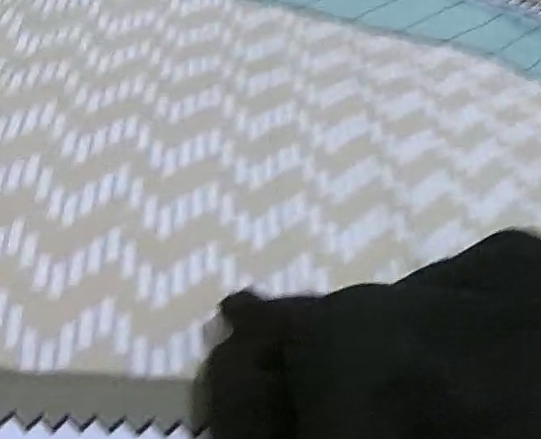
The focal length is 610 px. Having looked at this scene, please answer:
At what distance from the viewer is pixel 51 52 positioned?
0.29 meters

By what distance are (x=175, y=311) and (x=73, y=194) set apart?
6.7 centimetres

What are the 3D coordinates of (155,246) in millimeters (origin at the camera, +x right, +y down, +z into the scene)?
(-46, 10, 240)

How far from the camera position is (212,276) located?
0.784 ft

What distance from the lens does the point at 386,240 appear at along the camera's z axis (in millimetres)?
274

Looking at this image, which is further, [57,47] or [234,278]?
[57,47]

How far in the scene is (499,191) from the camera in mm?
321

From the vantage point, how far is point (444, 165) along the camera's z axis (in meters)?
0.32

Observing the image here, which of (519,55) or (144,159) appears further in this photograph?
(519,55)

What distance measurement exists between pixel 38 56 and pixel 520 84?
322 mm

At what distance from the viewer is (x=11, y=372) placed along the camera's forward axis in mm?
190

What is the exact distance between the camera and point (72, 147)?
25.8cm

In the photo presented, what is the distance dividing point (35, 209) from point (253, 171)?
100 mm

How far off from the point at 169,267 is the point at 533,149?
246mm

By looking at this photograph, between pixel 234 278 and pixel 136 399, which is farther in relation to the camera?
pixel 234 278

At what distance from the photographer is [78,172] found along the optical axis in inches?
9.86

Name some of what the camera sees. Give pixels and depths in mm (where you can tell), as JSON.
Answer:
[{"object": "patterned bedspread", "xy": [31, 138], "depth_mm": 253}, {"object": "black pants", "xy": [521, 358]}]

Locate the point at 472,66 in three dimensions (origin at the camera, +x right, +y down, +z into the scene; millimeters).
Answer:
(137, -112, 404)
